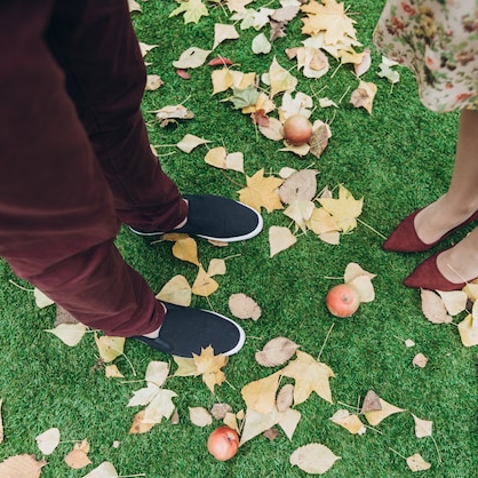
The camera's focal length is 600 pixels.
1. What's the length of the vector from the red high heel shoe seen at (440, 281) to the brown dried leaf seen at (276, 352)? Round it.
14 in.
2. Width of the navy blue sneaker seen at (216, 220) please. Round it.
3 in.
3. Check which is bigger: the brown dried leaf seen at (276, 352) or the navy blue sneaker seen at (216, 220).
The navy blue sneaker.
